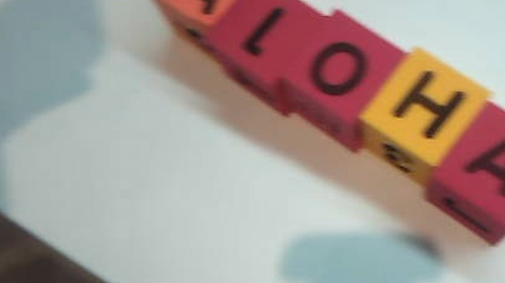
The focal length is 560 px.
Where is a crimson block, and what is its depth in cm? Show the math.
Location: (269, 24)
Opposite edges: (242, 83), (299, 0)
Size in pixels = sqrt((299 - 242)**2 + (83 - 0)**2) = 101 px
Physical size ~ 5.9 cm
Depth = focal length * physical size / size in pixels = 560 * 5.9 / 101 = 32.7 cm
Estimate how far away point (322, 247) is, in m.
0.333
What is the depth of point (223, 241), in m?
0.339
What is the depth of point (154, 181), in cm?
35.2
